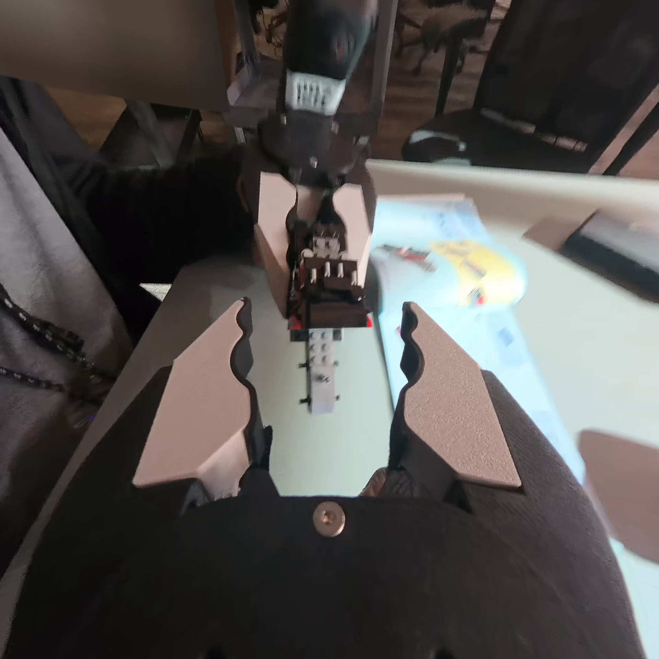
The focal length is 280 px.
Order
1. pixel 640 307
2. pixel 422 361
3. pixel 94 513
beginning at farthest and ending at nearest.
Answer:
pixel 640 307 > pixel 422 361 > pixel 94 513

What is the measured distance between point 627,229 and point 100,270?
0.565m

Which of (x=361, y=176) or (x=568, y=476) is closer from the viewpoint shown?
(x=568, y=476)

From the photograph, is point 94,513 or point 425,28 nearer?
point 94,513

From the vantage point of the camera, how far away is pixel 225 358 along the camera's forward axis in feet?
0.307

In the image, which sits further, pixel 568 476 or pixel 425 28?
pixel 425 28

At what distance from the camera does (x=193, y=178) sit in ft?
0.916

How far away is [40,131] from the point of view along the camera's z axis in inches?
10.54

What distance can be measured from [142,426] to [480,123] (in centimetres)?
131.7

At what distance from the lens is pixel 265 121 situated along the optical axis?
0.655ft

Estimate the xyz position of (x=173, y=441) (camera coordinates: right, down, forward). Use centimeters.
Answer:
(-3.8, 2.7, 6.7)

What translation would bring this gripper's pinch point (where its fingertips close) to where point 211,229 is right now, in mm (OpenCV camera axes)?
(-124, -92, 141)

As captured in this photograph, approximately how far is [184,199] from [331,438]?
0.274m

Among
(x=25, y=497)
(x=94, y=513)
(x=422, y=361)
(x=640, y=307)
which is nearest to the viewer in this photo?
(x=94, y=513)

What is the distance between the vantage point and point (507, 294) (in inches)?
9.74

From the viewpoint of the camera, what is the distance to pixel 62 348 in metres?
0.239

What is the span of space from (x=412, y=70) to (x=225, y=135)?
191.4 centimetres

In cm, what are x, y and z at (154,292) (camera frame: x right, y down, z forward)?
(-24.8, -5.3, 39.2)

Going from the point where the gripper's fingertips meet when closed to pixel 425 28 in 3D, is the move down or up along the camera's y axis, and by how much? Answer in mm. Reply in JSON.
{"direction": "up", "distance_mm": 835}

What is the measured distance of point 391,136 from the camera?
195.0cm

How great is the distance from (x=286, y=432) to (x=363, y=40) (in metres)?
0.257

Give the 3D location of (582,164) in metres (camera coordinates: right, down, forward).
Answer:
(0.777, -0.505, 0.849)

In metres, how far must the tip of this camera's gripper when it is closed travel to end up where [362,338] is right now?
0.114

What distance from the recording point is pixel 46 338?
22.8cm

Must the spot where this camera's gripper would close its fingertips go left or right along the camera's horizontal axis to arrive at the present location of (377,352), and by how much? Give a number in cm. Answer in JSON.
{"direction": "right", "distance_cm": 4.5}

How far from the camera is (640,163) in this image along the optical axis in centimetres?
176.0

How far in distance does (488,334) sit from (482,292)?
0.133 ft
